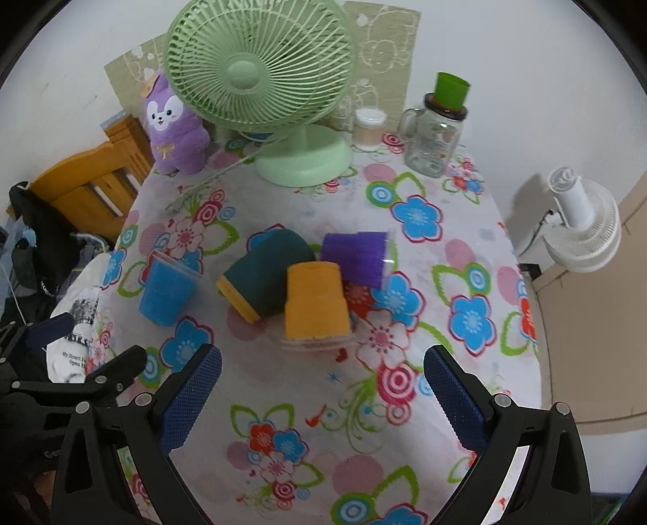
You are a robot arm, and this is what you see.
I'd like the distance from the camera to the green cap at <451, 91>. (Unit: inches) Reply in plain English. Looks like 9.7 in.
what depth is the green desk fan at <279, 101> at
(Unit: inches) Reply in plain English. Roughly 8.3 in from the viewpoint.
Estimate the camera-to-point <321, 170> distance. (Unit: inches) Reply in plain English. Depth: 14.8 in.
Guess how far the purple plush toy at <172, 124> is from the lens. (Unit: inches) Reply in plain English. Approximately 12.5 in.
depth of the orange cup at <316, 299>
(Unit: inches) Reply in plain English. I'd estimate 9.3 in.
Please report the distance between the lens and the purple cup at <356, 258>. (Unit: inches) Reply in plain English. I'd estimate 10.1 in.
